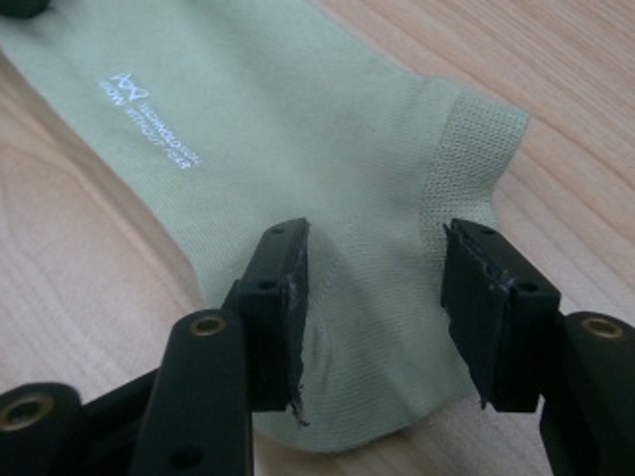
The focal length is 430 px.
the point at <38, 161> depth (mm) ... 126
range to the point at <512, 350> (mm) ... 69
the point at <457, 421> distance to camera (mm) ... 102
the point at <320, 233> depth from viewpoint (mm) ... 96
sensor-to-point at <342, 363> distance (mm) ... 88
